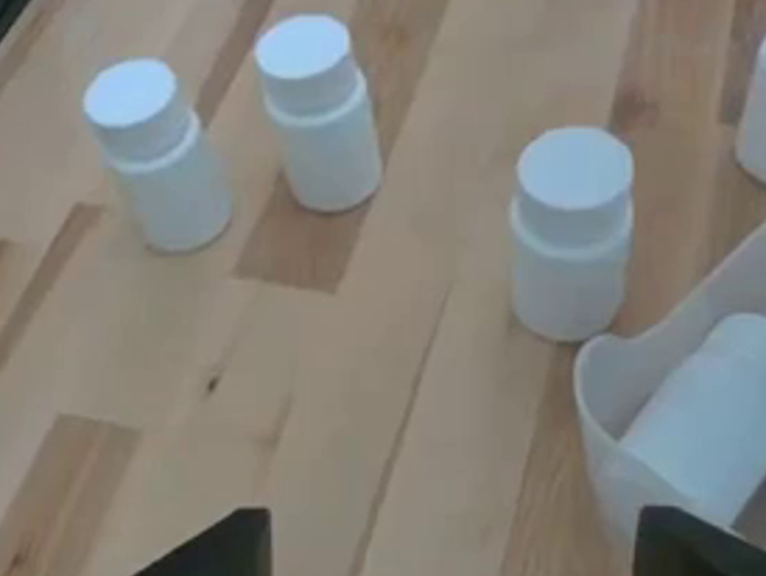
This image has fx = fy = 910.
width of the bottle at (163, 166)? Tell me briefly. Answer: Roughly 0.037 meters.
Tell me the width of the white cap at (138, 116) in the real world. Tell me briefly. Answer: It's about 0.032 meters across.
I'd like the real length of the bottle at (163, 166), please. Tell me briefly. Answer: It's about 0.075 meters long.
